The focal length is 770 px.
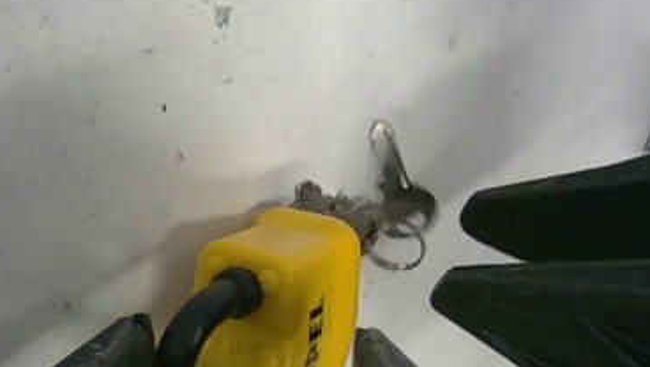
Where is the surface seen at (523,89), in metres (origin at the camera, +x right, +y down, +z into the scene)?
(0.071, -0.033, 0.284)

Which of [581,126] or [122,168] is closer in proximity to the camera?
[122,168]

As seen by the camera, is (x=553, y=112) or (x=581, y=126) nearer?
(x=553, y=112)

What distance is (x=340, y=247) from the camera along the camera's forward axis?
0.171 m

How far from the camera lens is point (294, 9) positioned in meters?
0.181

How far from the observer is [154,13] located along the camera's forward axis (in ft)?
0.496

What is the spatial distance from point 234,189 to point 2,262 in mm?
60

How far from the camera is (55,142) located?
142 mm

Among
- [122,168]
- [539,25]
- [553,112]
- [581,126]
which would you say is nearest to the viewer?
[122,168]

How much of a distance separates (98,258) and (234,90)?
1.90 inches

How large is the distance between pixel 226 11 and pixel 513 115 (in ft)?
0.485

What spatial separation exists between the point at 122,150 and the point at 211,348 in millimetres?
45

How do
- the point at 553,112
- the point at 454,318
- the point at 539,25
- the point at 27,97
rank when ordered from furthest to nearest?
the point at 553,112
the point at 539,25
the point at 454,318
the point at 27,97

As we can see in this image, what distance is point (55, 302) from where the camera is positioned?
152 millimetres

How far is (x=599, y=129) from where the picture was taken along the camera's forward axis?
0.354 m

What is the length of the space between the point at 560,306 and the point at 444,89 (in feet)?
0.279

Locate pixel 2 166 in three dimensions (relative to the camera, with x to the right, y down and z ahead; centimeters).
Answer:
(-5.8, -0.3, 13.5)

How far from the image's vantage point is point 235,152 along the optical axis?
180 mm

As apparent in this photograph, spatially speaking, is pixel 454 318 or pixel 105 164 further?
pixel 454 318

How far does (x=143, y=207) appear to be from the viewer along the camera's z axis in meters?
0.162

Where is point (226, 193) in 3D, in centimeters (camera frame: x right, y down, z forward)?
(-2.4, 0.3, 18.1)

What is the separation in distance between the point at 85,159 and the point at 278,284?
0.046 m

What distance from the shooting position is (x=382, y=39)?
21.1cm
